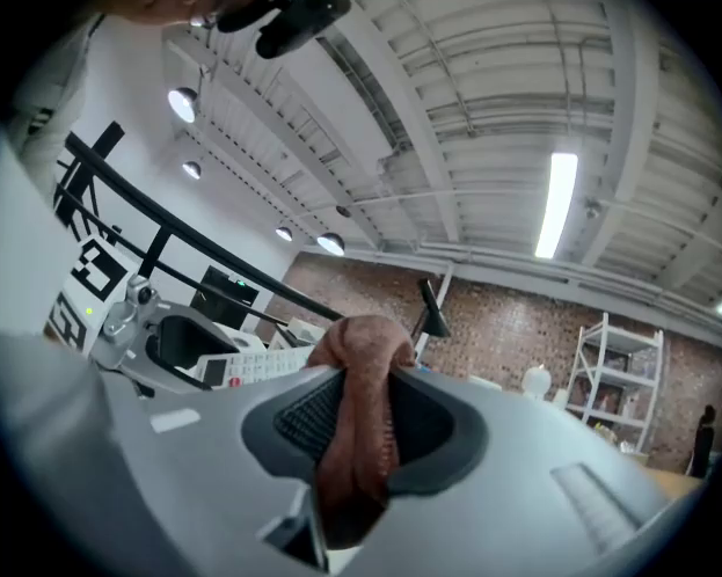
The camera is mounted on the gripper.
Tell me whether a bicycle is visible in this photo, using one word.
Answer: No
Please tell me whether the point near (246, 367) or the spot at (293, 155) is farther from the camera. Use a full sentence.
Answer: Between the point near (246, 367) and the spot at (293, 155), the one lying at greater depth is the spot at (293, 155).
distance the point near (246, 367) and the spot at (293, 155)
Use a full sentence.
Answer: The straight-line distance between the point near (246, 367) and the spot at (293, 155) is 316cm.
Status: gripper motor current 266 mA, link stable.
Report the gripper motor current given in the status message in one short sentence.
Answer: The gripper motor current is 266 mA.
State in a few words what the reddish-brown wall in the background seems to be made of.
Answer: Brick.
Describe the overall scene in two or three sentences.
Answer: A fisheye view looks up and across a large indoor room with exposed ceiling beams, bright lamps and a brick wall. In the foreground, a grey gripper with dark pads holds a soft-looking brownish-pink object. Black railings and a printed black-and-white marker are on the left, and a white shelving unit stands on the right.
